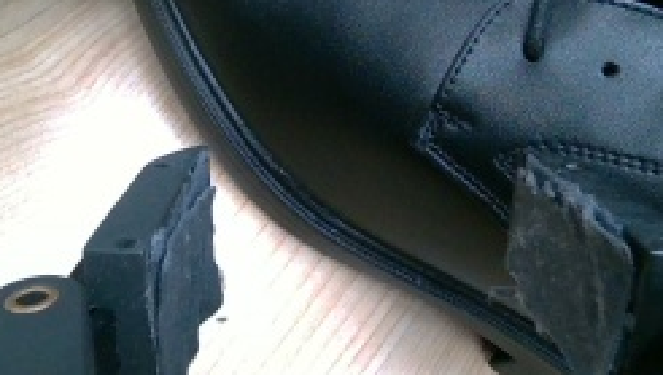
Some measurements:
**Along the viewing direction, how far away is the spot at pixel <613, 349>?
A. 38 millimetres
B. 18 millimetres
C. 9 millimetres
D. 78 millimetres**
D

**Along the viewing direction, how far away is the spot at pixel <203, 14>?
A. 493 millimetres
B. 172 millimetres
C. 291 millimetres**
B

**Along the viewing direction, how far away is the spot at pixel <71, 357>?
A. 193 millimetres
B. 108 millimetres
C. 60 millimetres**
C

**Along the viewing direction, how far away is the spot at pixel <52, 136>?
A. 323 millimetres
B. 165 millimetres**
B

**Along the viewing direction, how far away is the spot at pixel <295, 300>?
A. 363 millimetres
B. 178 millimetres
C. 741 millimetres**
B

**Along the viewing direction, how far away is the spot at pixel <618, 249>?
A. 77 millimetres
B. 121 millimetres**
A

